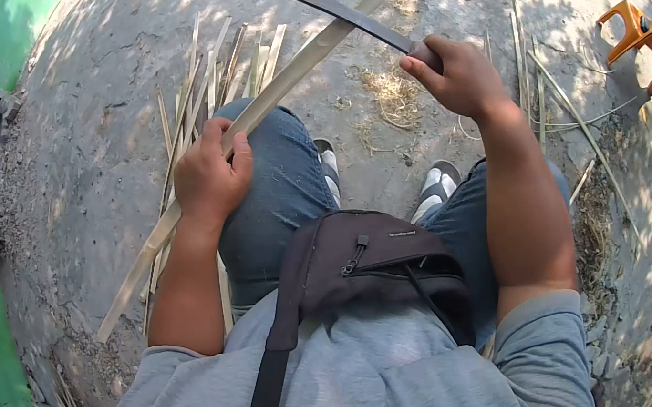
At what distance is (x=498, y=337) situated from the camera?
0.262m

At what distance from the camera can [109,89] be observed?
2.634 feet

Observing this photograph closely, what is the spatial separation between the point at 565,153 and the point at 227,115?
937 mm

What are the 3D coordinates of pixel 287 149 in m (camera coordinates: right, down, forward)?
(-0.050, -0.070, 0.377)

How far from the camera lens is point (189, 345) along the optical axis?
28.5 cm

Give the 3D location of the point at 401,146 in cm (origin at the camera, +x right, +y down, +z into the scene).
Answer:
(19.7, -14.8, 74.4)

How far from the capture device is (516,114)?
10.77 inches

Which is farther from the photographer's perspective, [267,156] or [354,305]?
[267,156]

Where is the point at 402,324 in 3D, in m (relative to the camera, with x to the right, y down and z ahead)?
(0.081, 0.130, 0.287)

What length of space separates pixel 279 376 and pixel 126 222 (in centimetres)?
81.4

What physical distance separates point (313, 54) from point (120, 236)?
32.01 inches

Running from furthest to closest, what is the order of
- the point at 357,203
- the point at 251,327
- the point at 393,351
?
the point at 357,203 > the point at 251,327 > the point at 393,351

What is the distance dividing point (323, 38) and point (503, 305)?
0.391 m

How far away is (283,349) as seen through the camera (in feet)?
0.696

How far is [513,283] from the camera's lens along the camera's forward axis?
0.932 feet

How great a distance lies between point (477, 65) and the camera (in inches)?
11.01

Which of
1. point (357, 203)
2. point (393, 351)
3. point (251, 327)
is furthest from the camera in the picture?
point (357, 203)

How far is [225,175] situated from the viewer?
315 mm

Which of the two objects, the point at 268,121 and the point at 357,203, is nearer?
the point at 268,121

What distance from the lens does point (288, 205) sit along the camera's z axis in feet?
1.245

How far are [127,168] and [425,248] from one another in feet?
2.905

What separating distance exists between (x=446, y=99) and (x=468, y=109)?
0.029m

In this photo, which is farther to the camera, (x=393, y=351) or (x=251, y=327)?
(x=251, y=327)
